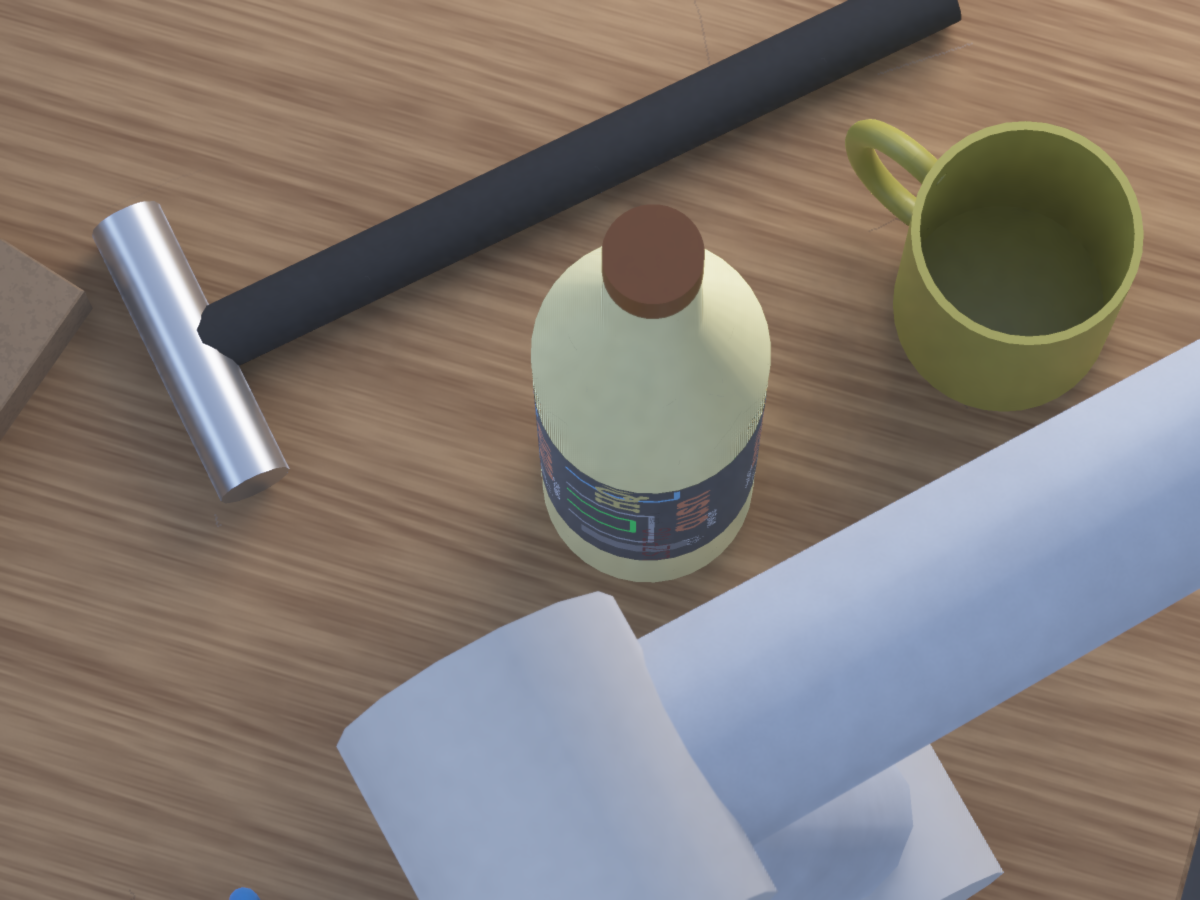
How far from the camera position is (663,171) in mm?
1506

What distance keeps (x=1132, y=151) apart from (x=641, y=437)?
31.2cm

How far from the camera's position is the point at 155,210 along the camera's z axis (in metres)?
1.482

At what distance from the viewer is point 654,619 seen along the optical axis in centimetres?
146.8

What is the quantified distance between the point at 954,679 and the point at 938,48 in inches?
23.54

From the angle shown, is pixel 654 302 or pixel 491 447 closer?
pixel 654 302

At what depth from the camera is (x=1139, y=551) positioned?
38.63 inches

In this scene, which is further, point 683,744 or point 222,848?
point 222,848

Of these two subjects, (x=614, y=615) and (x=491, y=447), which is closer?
(x=614, y=615)

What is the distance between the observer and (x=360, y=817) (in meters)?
1.453

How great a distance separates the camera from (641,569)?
4.754ft

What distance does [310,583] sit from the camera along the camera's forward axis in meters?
1.472

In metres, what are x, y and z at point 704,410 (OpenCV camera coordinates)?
(0.032, -0.012, 1.273)

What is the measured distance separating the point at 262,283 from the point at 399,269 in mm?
49

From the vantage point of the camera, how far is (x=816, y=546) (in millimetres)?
965

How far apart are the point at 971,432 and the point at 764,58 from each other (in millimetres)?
155

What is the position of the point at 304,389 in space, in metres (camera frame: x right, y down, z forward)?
(-0.107, -0.022, 1.488)

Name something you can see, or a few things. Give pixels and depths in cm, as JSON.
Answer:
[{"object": "hammer", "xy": [454, 226], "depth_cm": 147.5}, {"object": "mug", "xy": [1005, 256], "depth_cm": 149.3}]
